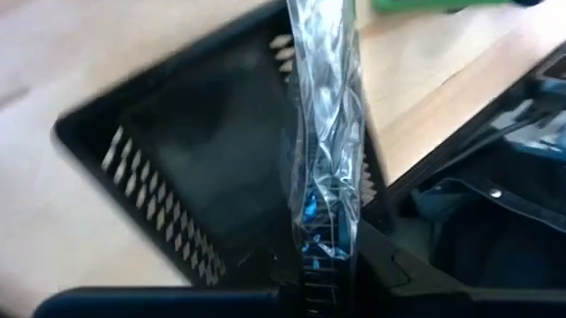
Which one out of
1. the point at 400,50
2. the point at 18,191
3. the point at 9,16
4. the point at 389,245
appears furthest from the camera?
the point at 400,50

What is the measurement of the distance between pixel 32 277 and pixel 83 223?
41 millimetres

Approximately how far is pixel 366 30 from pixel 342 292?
0.737 ft

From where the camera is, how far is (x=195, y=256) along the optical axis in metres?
0.194

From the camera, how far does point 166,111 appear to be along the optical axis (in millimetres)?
183

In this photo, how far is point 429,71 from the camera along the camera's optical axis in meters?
0.304

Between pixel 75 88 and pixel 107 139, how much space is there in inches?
1.52

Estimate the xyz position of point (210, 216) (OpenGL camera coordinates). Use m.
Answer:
(-0.049, -0.039, -0.214)

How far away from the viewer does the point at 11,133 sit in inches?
6.16

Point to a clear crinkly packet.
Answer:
[321, 114]

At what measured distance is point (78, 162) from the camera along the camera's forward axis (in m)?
0.134

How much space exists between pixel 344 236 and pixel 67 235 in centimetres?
18.2

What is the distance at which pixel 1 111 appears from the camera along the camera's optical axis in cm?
15.2

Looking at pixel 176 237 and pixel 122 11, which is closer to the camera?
pixel 122 11

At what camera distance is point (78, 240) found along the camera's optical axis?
0.622ft

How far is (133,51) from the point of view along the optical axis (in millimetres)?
171

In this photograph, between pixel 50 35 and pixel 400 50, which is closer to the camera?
pixel 50 35

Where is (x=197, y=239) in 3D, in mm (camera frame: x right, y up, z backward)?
(-55, -52, -203)
